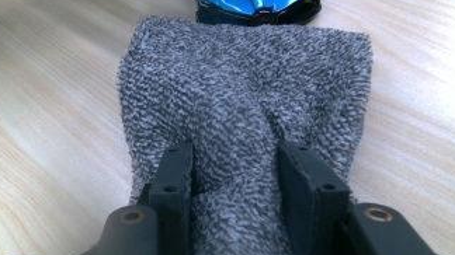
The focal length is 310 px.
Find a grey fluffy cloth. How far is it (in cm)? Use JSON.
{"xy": [232, 88], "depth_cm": 10.0}
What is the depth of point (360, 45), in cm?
10.6
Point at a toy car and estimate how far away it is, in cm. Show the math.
Position in the image: (252, 3)
Edges: (197, 2), (319, 2)
Size in pixels = 319 - 197 = 122 px
Actual size ≈ 6.3 cm
Distance from the camera = focal length · actual size / size in pixels = 310 · 6.3 / 122 = 16.0 cm
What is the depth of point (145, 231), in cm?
6.0
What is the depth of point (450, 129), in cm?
12.8
